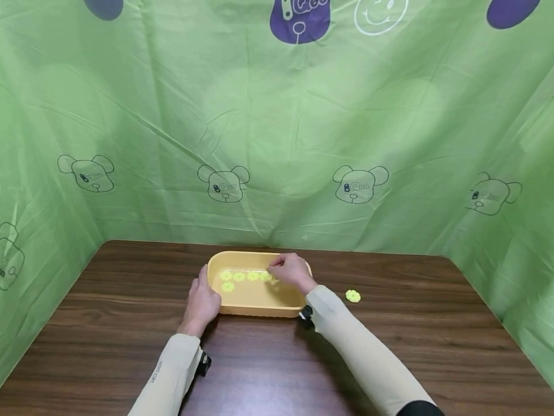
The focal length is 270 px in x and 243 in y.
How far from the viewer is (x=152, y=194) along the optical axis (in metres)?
0.637

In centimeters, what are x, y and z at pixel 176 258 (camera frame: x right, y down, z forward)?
(-27.9, 15.7, 72.0)

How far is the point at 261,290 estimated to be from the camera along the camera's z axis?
648 millimetres

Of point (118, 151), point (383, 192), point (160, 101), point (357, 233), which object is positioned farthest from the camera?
point (357, 233)

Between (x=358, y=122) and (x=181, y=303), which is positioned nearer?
(x=358, y=122)

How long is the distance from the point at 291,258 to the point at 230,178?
0.804 feet

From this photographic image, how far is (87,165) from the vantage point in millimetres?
575

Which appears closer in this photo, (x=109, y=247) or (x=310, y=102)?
(x=310, y=102)

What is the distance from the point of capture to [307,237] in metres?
0.761

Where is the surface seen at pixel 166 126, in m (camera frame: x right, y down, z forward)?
(-0.225, -0.186, 0.526)

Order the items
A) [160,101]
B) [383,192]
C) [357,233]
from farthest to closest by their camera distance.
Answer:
[357,233] → [383,192] → [160,101]

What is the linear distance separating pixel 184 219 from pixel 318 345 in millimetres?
451

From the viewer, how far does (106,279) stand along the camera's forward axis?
634 mm

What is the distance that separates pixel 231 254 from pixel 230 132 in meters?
0.326

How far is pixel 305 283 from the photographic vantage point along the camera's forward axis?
1.760 ft

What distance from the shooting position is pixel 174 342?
0.433 meters

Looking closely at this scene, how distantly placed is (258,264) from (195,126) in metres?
0.401

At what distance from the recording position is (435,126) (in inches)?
22.18

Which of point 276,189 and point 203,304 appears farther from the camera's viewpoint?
point 276,189

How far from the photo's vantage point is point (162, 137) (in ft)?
1.779

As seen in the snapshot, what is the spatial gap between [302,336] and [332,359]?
0.231 ft

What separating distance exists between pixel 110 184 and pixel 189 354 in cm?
46.0

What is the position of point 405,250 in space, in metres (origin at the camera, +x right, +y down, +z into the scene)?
(0.361, 0.132, 0.805)
